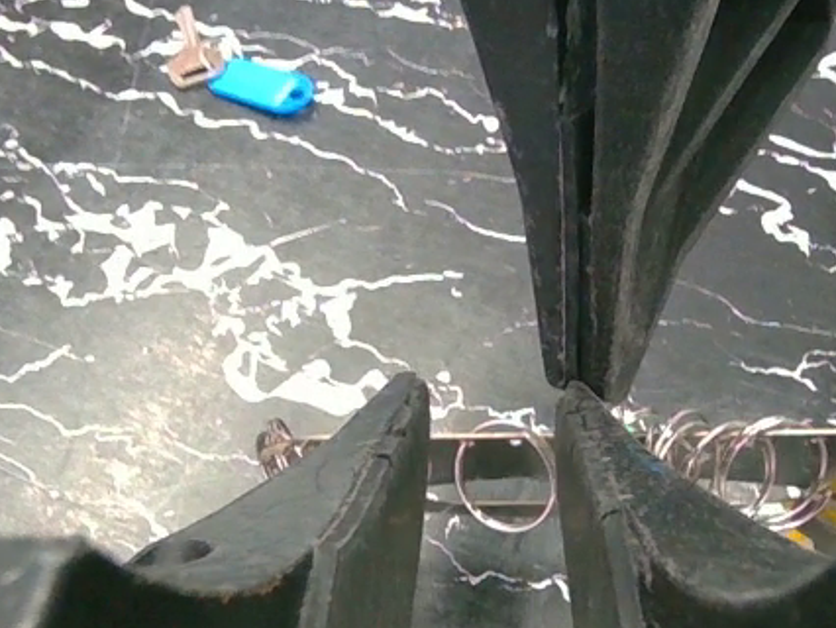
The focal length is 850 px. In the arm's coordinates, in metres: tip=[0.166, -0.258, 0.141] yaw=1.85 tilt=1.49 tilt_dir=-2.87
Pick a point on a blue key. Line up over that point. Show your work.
Blue key: at (277, 91)
Going straight down, the gripper lands at: (451, 594)
Error right in the picture ≈ -0.080 m
Error up in the picture ≈ 0.202 m
Picture right, in the arm's axes = (cos(yaw), sin(yaw)) = (cos(1.85), sin(1.85)) = (-0.276, 0.961)
Picture up, in the arm's axes = (-sin(yaw), cos(yaw)) = (-0.961, -0.276)
Move = error right · picture right + error up · picture up = -0.080 · (-0.276, 0.961) + 0.202 · (-0.961, -0.276) = (-0.172, -0.133) m
Goal = tip + move = (0.166, -0.258) + (-0.172, -0.133) = (-0.006, -0.391) m
Length of the move = √((-0.172)² + (-0.133)²) = 0.217 m
Lined up before moving (within 0.02 m)? 0.217 ≥ 0.02, so no
